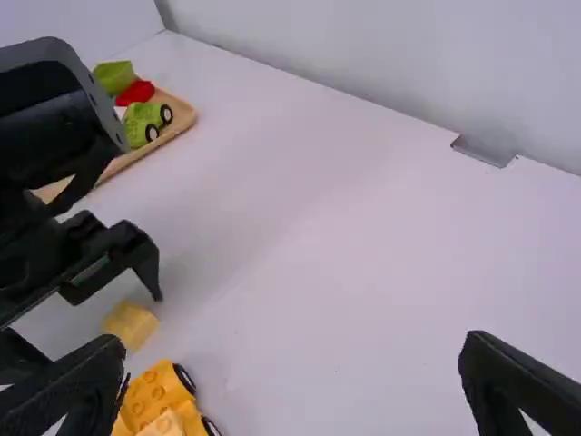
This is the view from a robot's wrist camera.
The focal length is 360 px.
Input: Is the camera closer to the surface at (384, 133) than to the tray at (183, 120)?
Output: yes
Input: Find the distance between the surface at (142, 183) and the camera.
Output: approx. 464 millimeters
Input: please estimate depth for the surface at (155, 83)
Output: approx. 651 millimeters
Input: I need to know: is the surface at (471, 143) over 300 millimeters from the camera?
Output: yes
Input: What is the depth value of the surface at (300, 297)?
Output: approx. 321 millimeters
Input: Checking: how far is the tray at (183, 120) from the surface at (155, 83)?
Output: approx. 170 millimeters
